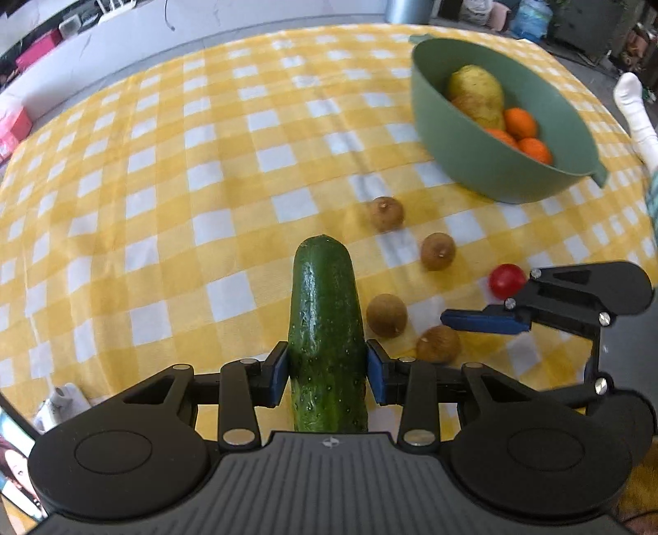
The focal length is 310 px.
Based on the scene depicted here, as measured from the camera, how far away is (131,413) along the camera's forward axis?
0.059 metres

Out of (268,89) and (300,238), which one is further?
(268,89)

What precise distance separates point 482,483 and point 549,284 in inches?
6.03

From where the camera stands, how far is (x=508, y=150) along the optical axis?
0.163 m

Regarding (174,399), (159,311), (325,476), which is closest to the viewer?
(325,476)

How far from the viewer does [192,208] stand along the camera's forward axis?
222 millimetres

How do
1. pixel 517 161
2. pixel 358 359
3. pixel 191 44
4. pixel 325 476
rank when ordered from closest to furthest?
pixel 325 476
pixel 358 359
pixel 517 161
pixel 191 44

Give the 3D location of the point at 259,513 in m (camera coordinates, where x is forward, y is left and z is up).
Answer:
(0.038, 0.011, -0.039)

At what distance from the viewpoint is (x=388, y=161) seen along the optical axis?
0.250 m

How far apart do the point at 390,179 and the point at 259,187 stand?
107mm

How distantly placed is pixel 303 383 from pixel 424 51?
0.953 feet

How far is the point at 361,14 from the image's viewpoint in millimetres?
1232

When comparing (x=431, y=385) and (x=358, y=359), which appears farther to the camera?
(x=358, y=359)

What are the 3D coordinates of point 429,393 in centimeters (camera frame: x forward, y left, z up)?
(8.1, -2.9, -3.4)

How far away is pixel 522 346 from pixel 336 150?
0.221 metres

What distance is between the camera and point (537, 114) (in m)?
0.252

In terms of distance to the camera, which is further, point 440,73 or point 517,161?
point 440,73

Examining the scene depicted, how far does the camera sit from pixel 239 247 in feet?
0.690

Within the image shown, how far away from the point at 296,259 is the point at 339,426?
0.289ft

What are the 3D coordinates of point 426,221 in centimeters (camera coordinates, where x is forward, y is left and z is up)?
(22.9, -7.5, 4.2)

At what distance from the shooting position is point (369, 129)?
26.6 centimetres

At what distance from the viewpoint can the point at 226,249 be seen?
209 mm

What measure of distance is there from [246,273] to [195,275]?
1.49 inches
